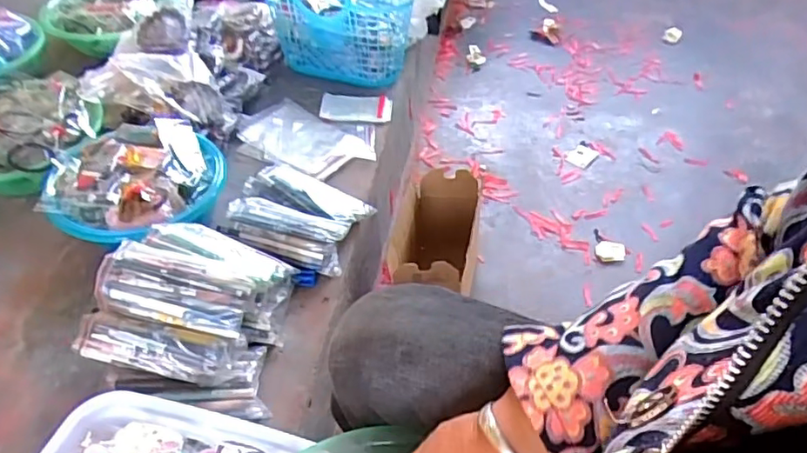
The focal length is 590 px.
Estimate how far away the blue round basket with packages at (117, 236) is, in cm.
82.9
